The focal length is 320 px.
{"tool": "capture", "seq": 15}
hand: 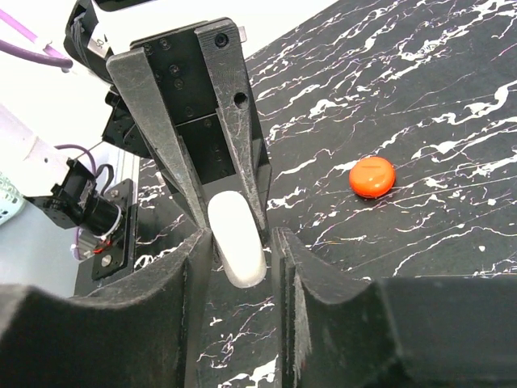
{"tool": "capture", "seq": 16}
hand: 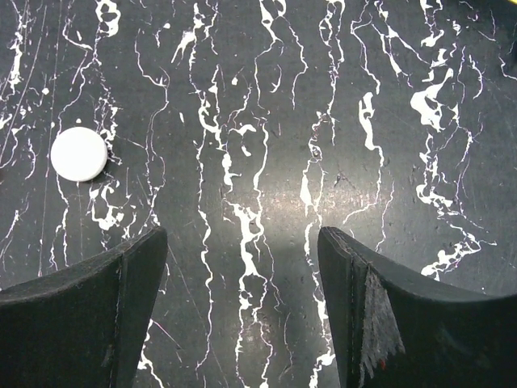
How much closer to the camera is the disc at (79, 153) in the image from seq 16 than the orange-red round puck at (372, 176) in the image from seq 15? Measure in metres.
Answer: 0.062 m
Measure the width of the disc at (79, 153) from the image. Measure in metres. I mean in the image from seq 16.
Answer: 0.048 m
